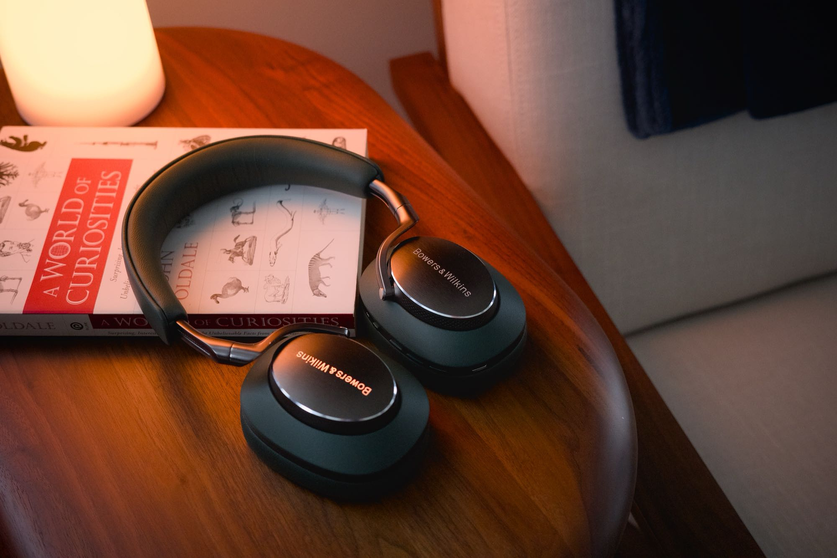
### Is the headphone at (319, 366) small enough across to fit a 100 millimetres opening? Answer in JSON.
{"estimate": false}

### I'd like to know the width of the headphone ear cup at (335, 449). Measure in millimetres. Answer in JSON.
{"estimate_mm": 70}

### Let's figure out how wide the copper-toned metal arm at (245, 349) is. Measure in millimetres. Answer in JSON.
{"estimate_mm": 9}

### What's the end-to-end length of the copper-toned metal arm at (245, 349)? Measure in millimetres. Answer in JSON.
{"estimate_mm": 74}

